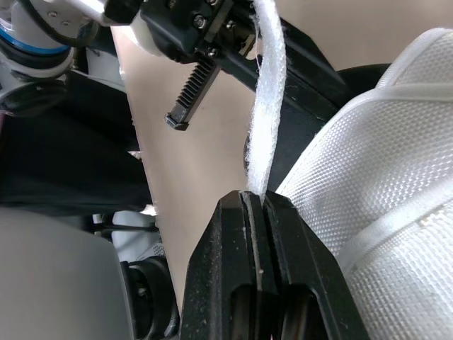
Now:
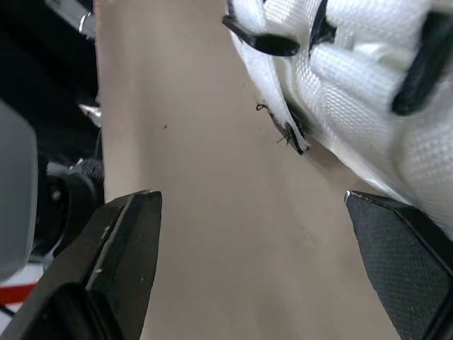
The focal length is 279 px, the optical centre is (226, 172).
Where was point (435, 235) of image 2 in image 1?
on the gripper
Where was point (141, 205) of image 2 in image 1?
on the gripper
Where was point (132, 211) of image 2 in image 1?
on the gripper
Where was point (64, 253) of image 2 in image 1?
on the gripper
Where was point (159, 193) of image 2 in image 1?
on the gripper
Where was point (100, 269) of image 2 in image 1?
on the gripper
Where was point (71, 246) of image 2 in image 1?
on the gripper
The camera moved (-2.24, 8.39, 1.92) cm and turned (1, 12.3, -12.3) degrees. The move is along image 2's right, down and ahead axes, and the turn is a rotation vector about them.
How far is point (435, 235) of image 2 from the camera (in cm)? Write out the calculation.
In image 1: it moves with the camera, so can't triangulate
Estimated depth ≈ 6.5 cm
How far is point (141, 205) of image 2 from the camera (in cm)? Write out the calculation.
In image 1: it moves with the camera, so can't triangulate
Estimated depth ≈ 7.8 cm
